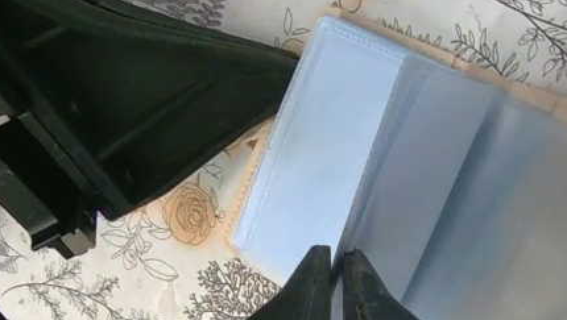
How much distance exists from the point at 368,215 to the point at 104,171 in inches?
3.41

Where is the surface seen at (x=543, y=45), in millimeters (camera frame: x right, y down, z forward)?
(84, -37, 178)

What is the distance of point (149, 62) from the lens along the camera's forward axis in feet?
0.630

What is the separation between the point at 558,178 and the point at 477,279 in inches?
1.65

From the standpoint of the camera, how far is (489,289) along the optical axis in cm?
18.0

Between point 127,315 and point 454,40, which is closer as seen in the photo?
point 454,40

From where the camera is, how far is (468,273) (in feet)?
0.603

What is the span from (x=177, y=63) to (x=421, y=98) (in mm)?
84

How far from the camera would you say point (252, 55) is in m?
0.202

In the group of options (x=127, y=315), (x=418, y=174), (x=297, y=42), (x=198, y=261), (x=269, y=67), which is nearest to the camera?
(x=418, y=174)

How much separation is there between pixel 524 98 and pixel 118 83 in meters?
0.132

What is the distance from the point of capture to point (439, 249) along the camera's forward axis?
18.9cm

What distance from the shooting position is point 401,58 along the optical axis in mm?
154

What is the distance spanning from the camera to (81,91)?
18.8 cm

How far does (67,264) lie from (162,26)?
152 mm

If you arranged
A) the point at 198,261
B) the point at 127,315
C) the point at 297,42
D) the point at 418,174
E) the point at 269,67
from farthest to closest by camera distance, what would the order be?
the point at 127,315 > the point at 198,261 > the point at 297,42 > the point at 269,67 > the point at 418,174

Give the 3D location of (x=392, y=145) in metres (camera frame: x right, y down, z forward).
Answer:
(0.030, -0.004, 0.156)

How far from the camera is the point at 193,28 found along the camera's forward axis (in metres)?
0.202

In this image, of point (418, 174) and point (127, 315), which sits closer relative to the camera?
point (418, 174)

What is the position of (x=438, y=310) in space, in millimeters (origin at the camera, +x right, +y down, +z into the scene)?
(53, 51, 188)

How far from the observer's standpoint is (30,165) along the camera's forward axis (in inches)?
7.03

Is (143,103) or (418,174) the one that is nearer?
(418,174)

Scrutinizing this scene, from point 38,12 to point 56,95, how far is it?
0.083 feet
